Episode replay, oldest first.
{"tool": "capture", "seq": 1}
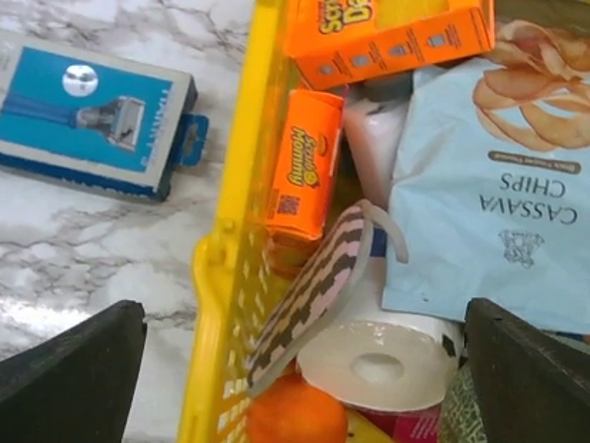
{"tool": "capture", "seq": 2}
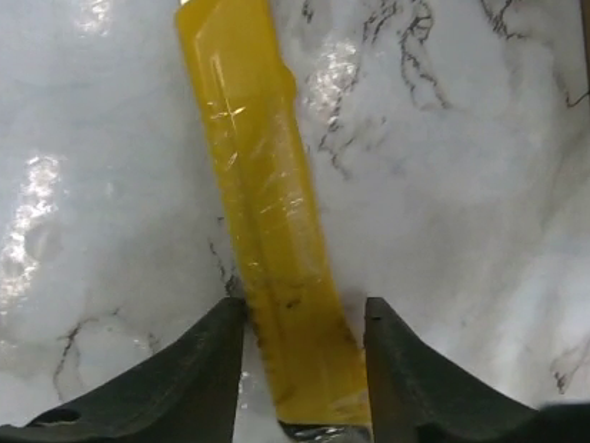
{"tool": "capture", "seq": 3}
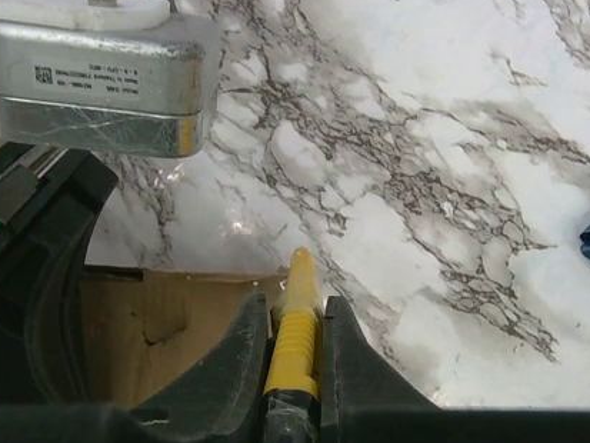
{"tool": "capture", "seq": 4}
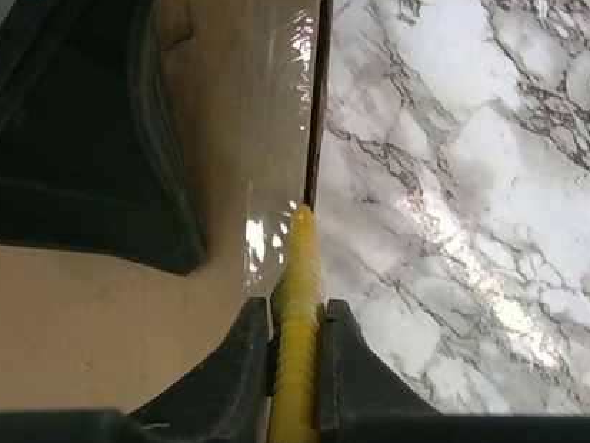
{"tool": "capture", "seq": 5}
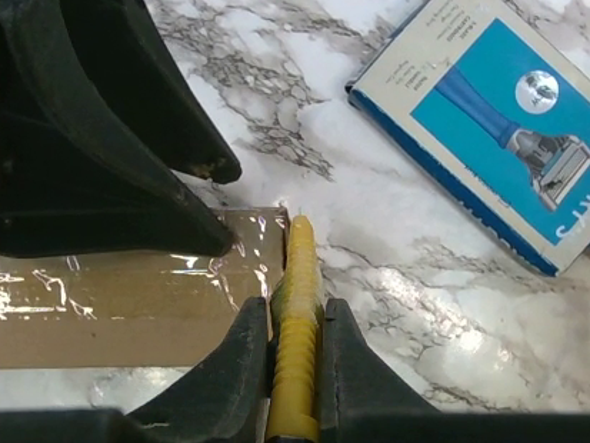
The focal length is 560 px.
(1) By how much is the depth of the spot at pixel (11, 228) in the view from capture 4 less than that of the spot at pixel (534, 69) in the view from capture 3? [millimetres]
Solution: 151 mm
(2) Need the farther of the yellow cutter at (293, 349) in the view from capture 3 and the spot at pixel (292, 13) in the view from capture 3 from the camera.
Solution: The spot at pixel (292, 13) in the view from capture 3
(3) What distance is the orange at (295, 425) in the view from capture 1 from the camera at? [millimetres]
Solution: ~393 mm
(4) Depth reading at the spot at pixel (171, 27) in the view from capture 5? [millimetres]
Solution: ~412 mm
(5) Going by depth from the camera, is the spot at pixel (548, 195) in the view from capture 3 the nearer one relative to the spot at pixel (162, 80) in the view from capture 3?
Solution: No
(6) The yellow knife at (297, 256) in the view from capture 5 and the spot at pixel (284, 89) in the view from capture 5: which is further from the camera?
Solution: The spot at pixel (284, 89) in the view from capture 5
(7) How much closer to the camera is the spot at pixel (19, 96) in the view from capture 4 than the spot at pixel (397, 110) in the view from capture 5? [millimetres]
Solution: 256 mm
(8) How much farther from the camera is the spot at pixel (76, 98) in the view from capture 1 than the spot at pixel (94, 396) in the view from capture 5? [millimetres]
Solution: 101 mm
